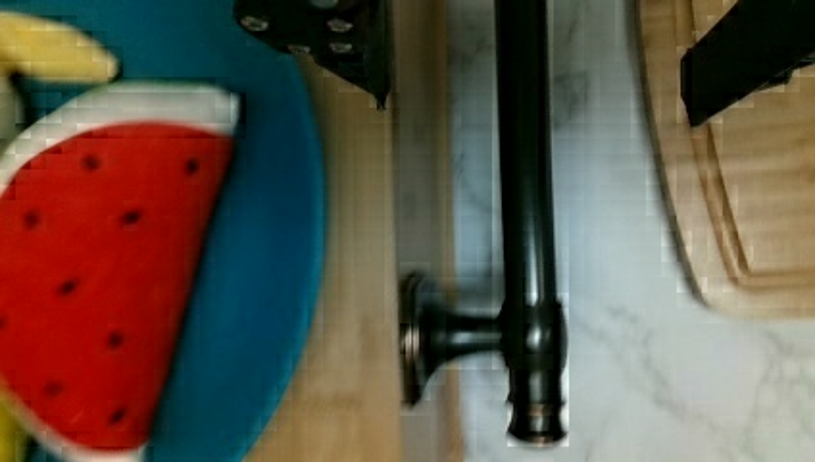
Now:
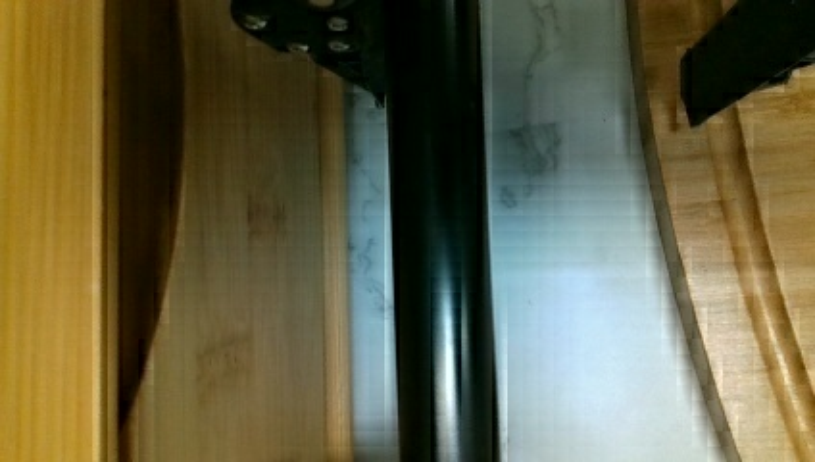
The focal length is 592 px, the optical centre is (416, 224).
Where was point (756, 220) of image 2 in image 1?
[710, 130]
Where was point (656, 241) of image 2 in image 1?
[650, 148]
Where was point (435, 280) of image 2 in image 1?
[524, 155]
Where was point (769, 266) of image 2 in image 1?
[718, 159]
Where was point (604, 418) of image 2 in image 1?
[614, 260]
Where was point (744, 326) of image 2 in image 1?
[701, 195]
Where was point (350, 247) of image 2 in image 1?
[449, 157]
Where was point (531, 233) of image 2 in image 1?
[569, 145]
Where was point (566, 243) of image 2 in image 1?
[591, 150]
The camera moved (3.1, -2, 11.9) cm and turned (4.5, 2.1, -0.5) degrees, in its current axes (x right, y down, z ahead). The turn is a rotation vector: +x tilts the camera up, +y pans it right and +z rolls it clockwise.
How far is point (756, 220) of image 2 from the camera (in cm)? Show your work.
In image 1: (710, 130)
Lens distortion: small
Corrected for the turn = (710, 130) rotated by (-4.5, -2.1, 0.5) degrees = (682, 181)
Disparity in x = 682 - 756 = -74 px
Pixels from centre = 682 - 416 = 266 px
Depth = (focal length * move right - pixels from centre * move ahead) / disparity = (592 * 3.1 - 266 * 11.9) / (-74) = (1835.2 - 3165.4) / (-74) = -1330.2 / (-74) = 18.0 cm
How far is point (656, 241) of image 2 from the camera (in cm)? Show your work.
In image 1: (650, 148)
Lens distortion: small
Corrected for the turn = (650, 148) rotated by (-4.5, -2.1, 0.5) degrees = (624, 198)
Disparity in y = 198 - 241 = -43 px
Pixels from centre = 198 - 224 = -26 px
Depth = (focal length * move down - pixels from centre * move ahead) / disparity = (592 * (-2) - (-26) * 11.9) / (-43) = (-1184 - (-309.4)) / (-43) = -874.6 / (-43) = 20.3 cm
